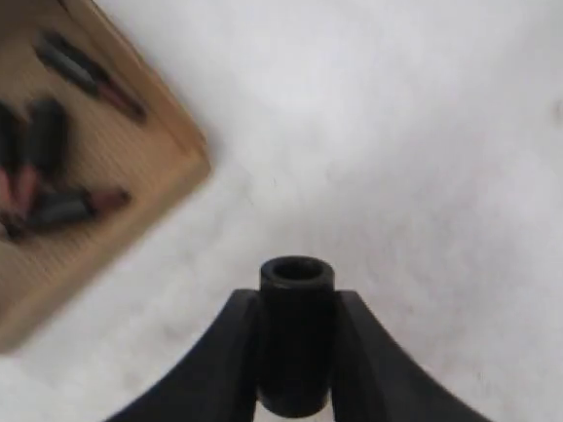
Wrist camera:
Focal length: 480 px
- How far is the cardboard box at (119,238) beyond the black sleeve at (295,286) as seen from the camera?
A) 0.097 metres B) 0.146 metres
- B
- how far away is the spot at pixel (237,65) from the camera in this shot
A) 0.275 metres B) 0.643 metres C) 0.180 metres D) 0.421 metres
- A
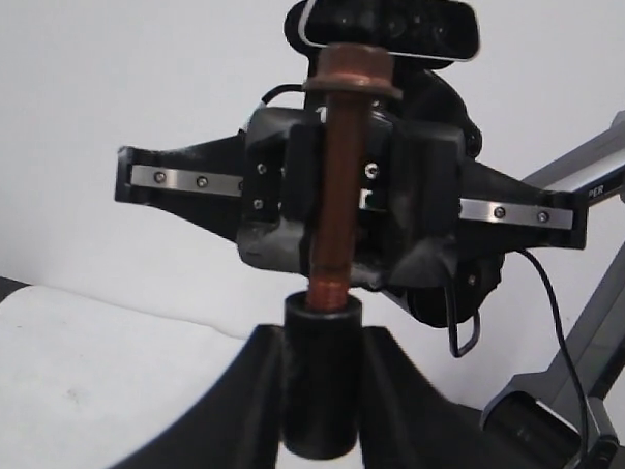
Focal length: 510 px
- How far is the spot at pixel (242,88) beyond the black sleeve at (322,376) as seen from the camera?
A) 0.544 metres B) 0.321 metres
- A
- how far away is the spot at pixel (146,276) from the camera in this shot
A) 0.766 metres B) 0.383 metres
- A
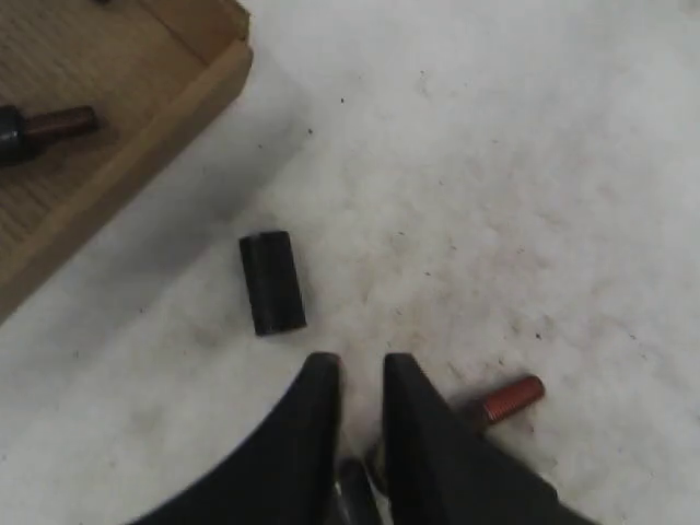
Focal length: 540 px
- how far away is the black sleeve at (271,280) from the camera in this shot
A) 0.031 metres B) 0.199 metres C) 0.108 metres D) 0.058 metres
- B
